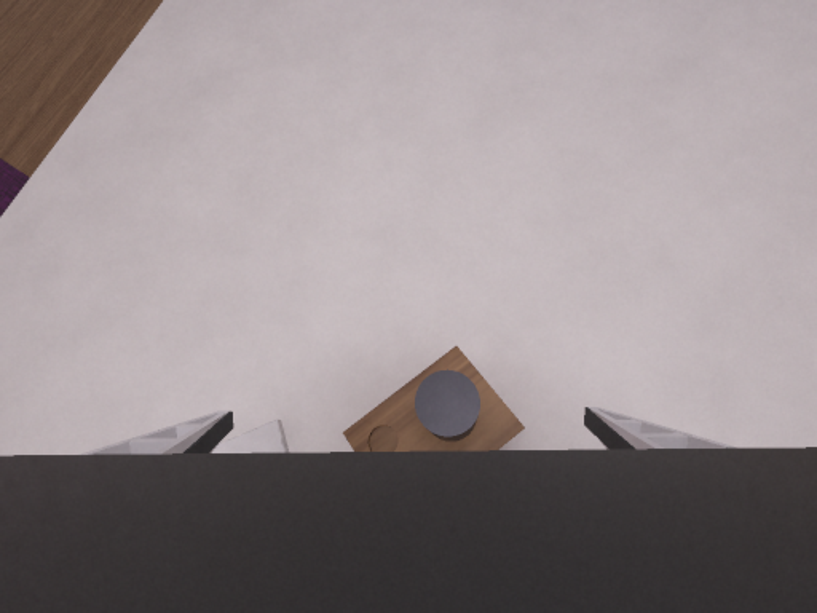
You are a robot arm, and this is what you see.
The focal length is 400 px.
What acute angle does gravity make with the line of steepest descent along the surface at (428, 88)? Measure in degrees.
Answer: roughly 90 deg
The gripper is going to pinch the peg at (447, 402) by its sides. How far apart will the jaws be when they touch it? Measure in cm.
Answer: roughly 3.1 cm
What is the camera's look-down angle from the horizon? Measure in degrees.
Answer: roughly 68 deg
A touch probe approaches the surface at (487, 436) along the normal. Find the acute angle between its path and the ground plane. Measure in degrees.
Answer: roughly 90 deg
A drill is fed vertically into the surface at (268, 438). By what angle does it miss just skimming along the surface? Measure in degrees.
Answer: roughly 90 deg
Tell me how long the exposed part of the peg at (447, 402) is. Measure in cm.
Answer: roughly 4.9 cm
